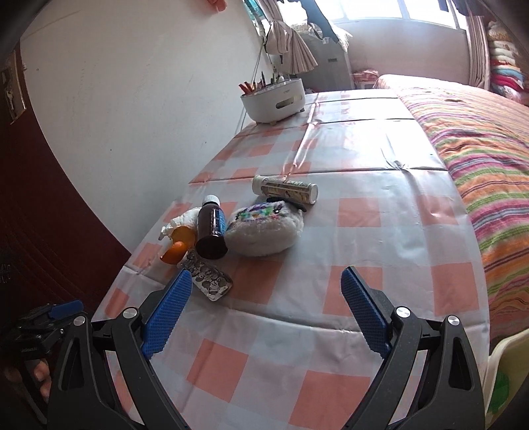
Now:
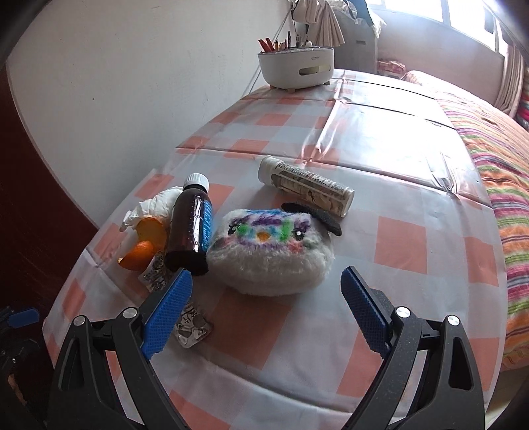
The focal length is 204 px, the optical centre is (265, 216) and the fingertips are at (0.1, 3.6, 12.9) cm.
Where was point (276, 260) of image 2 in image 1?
[264, 225]
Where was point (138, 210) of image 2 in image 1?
[172, 223]
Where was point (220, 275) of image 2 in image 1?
[235, 246]
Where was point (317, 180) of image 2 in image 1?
[290, 183]
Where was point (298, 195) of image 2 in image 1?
[280, 196]
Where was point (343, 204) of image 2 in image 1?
[308, 193]
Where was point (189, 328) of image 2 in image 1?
[215, 289]
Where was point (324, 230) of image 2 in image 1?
[294, 208]
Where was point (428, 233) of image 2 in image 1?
[380, 201]
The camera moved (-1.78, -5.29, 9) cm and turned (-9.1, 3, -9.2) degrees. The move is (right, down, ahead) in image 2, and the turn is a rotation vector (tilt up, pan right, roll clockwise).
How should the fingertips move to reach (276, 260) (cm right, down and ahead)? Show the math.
Match in image 1: (264, 225)
Lens distortion: small
Corrected for the turn = (264, 225) rotated by (9.1, -3, 9.2) degrees = (254, 191)
Disparity in y = 191 − 260 = -69 px
Pixels from centre = 191 − 216 = -25 px
Depth = (focal length × move down − pixels from centre × move ahead) ÷ disparity = (204 × (-5.29) − (-25) × 9) ÷ (-69) = (-1079.16 − (-225)) ÷ (-69) = -854.16 ÷ (-69) = 12.4 cm
Right of the camera = (x − centre x) × depth ÷ focal length = (276 − 265) × 12.4 ÷ 204 = 0.7 cm
Down from the camera = (y − centre y) × depth ÷ focal length = (260 − 216) × 12.4 ÷ 204 = 2.7 cm
From the fingertips = (right, down, depth) − fingertips = (0.7, 2.7, 12.4) − (0.1, 3.6, 12.9) = (0.6, -0.9, -0.5) cm
Between the fingers? maybe
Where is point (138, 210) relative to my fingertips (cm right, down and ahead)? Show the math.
Match in image 1: (172, 223)
Lens distortion: large, but it has little effect on this depth
Corrected for the turn = (172, 223) rotated by (9.1, -3, 9.2) degrees = (160, 174)
Disparity in y = 174 − 210 = -36 px
Pixels from centre = 174 − 216 = -42 px
Depth = (focal length × move down − pixels from centre × move ahead) ÷ disparity = (204 × (-5.29) − (-42) × 9) ÷ (-36) = (-1079.16 − (-378)) ÷ (-36) = -701.16 ÷ (-36) = 19.5 cm
Right of the camera ≈ -14.2 cm
Down from the camera ≈ -0.7 cm
From the fingertips = (right, down, depth) − fingertips = (-14.2, -0.7, 19.5) − (0.1, 3.6, 12.9) = (-14.3, -4.3, 6.6) cm
Between the fingers? no
